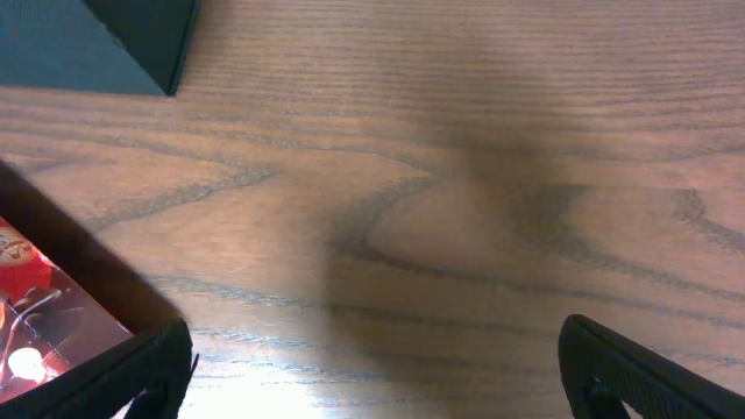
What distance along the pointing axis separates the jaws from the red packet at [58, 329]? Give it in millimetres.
~34 mm
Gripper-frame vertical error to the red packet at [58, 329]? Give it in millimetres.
27 mm down
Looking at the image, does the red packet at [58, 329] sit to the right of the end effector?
no
